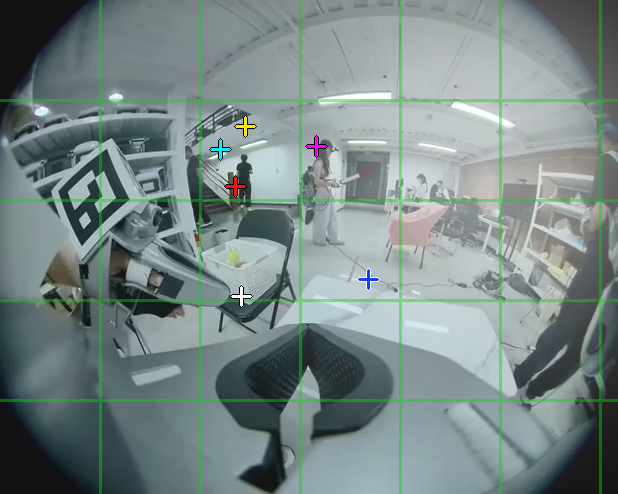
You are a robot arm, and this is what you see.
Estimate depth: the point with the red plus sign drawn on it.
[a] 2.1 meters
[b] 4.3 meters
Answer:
b
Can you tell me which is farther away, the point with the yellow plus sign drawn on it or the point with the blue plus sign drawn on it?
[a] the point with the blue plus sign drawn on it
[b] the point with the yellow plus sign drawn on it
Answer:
b
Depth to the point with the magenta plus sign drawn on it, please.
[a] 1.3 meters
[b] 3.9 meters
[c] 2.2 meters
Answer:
b
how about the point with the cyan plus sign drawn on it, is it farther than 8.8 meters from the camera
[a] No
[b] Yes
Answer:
a
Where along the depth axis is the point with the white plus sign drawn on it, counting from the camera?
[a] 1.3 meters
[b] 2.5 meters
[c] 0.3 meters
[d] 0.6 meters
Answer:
d
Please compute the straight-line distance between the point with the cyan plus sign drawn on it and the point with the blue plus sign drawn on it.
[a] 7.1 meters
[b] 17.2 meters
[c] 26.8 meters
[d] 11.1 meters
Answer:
a
